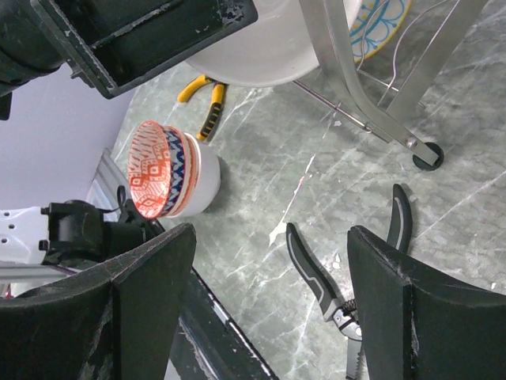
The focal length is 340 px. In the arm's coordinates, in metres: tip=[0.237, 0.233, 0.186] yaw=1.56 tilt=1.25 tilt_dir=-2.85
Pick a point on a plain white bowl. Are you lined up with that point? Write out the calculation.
Plain white bowl: pixel (262, 57)
Spot straight below the gripper: (423, 253)
Error right in the picture ≈ -0.028 m
Error up in the picture ≈ 0.111 m
Picture right, in the arm's axes = (cos(yaw), sin(yaw)) = (cos(1.56), sin(1.56)) = (0.011, 1.000)
Picture up, in the arm's axes = (-sin(yaw), cos(yaw)) = (-1.000, 0.011)
Move = error right × picture right + error up × picture up = -0.028 × (0.011, 1.000) + 0.111 × (-1.000, 0.011) = (-0.111, -0.027) m
New position = tip + move = (0.237, 0.233) + (-0.111, -0.027) = (0.126, 0.206) m
Distance to move = √((-0.111)² + (-0.027)²) = 0.114 m
Lined up (within 0.02 m)? 0.114 ≥ 0.02, so no
